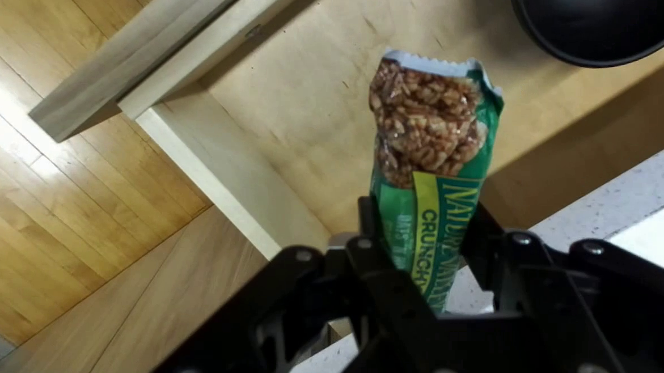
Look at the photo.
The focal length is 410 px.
<question>Guess how far the green granola bar wrapper @ (x=430, y=132) is from the lens. Use cm. Round it.</question>
<answer>around 13 cm</answer>
<question>Guess how far the spot at pixel (x=550, y=76) is from the lens. Use cm. Round it.</question>
<answer>around 31 cm</answer>
<question>Guess how far the spot at pixel (x=369, y=43) is from the lens. Use cm. Round it.</question>
<answer>around 30 cm</answer>
<question>Guess how far the spot at pixel (x=532, y=202) is from the lens. Use cm. Round it.</question>
<answer>around 35 cm</answer>
<question>Guess how far the spot at pixel (x=314, y=123) is from the lens. Use cm. Round it.</question>
<answer>around 33 cm</answer>
<question>Guess how far the spot at pixel (x=168, y=237) is from the lens. Use cm. Round it.</question>
<answer>around 117 cm</answer>
<question>What is the Euclidean distance between the green granola bar wrapper @ (x=430, y=132) and the spot at pixel (x=0, y=171) (cm)? Round it.</question>
<answer>around 132 cm</answer>
